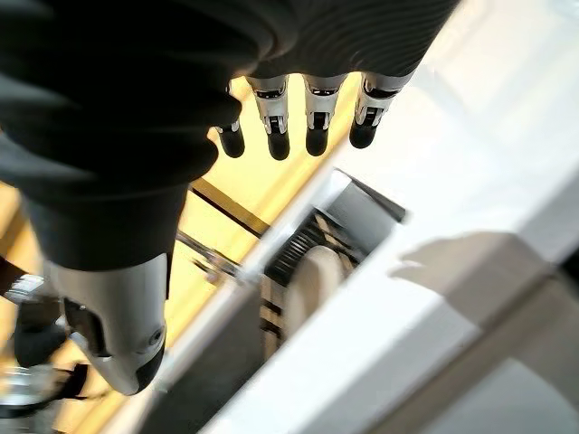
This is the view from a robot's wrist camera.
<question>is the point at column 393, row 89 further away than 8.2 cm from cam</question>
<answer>Yes.</answer>
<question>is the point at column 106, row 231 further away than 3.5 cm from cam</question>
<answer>Yes.</answer>
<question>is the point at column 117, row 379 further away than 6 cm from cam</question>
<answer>Yes.</answer>
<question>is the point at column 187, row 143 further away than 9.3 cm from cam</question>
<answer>No.</answer>
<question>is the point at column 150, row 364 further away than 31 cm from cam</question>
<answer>No.</answer>
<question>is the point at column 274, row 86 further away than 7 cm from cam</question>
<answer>Yes.</answer>
